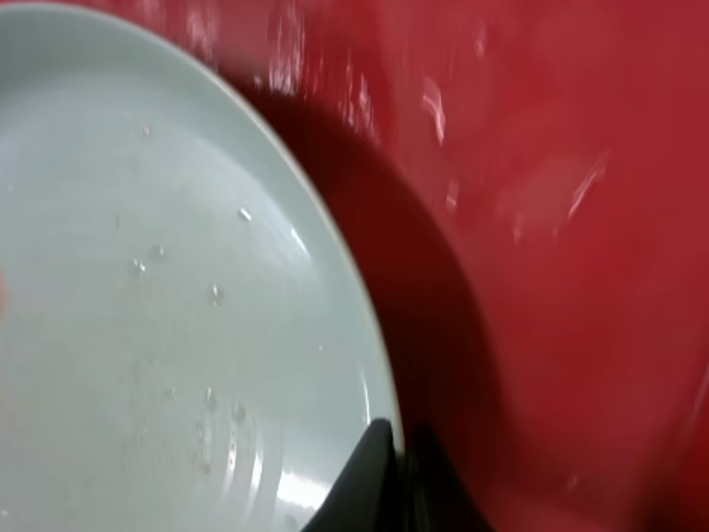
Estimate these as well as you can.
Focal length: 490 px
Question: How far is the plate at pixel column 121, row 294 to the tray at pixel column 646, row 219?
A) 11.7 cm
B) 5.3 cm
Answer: A

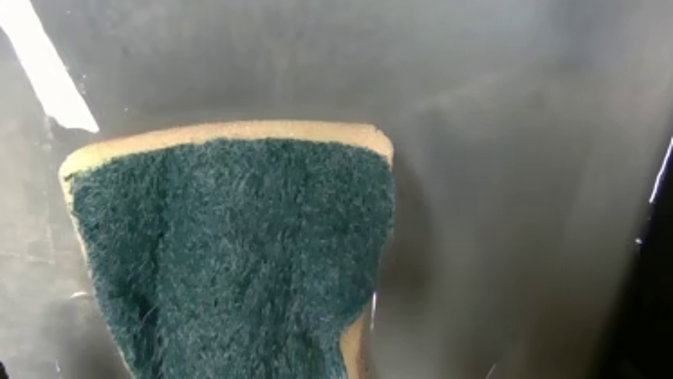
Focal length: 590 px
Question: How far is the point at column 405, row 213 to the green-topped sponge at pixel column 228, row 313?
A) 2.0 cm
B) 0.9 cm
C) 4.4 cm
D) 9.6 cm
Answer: C

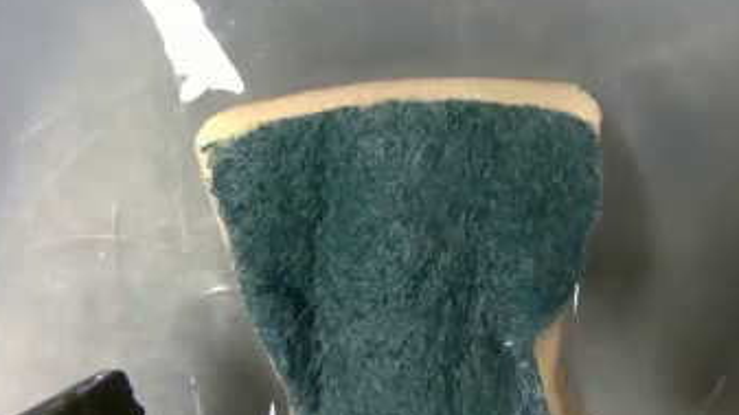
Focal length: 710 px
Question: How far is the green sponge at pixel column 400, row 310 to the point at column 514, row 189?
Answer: 2.1 cm

